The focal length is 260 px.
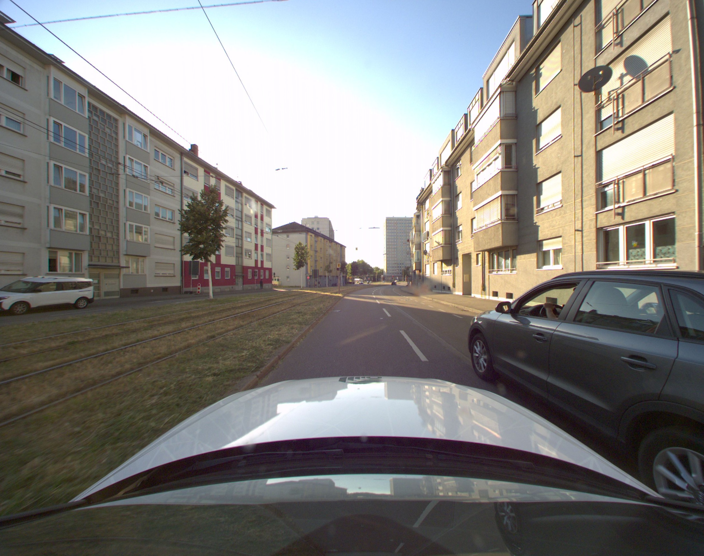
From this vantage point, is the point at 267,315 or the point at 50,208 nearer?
the point at 267,315

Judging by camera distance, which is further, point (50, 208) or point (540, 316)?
point (50, 208)

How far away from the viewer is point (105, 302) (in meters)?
19.3

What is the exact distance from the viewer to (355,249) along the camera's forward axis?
35326 millimetres

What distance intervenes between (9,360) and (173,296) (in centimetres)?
2393

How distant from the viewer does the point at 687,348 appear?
1.51 metres

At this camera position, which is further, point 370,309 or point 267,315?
point 370,309

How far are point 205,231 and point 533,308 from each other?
61.6ft

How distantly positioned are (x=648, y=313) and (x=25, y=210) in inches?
1040

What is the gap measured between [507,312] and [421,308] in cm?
1003

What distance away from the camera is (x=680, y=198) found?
6880mm

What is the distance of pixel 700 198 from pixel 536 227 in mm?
6116

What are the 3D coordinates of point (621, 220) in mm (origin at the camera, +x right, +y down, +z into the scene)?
(8485, -1789, 8445)

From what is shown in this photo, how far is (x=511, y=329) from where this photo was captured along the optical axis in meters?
3.16

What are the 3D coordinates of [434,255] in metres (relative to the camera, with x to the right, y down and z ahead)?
(7.95, -2.18, 27.05)

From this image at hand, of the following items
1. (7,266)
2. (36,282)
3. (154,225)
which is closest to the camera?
(36,282)

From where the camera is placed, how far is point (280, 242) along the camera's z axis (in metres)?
70.7

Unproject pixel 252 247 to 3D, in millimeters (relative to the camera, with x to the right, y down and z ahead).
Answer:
(-17408, -4792, 43896)

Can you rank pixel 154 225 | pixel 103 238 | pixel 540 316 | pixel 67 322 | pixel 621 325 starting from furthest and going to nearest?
pixel 154 225 > pixel 103 238 > pixel 67 322 > pixel 540 316 > pixel 621 325

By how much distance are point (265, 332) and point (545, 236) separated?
12.5 meters

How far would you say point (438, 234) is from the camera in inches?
1020

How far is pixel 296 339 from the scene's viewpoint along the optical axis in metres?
6.22

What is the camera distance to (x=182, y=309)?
43.4ft
